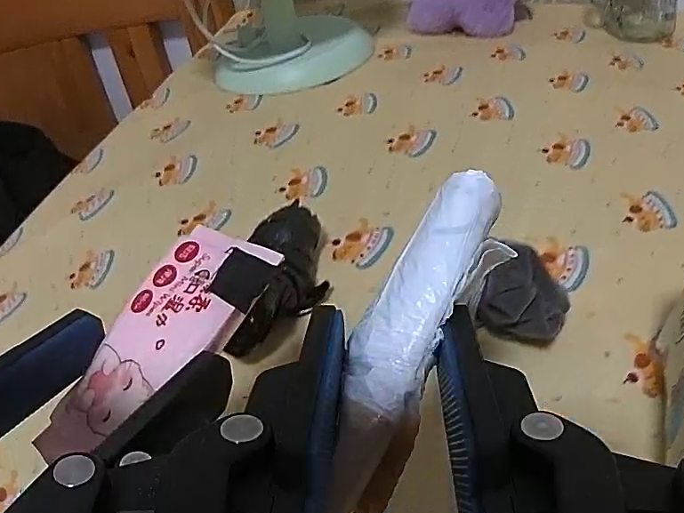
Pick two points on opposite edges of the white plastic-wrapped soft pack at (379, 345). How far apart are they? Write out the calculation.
Actual span ≈ 1.8 cm
Edges: (352, 331), (428, 370)
Apparent span = sqrt((428 - 352)^2 + (370 - 331)^2) = 85 px
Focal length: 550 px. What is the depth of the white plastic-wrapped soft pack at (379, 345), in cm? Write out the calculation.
Distance = focal length * actual span / apparent span = 550 * 1.8 / 85 = 11.6 cm
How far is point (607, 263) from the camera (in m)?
0.290
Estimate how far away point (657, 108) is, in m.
0.414
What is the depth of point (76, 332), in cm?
13.6
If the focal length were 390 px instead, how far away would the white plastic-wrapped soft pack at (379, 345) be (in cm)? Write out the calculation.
Distance = focal length * actual span / apparent span = 390 * 1.8 / 85 = 8.3 cm
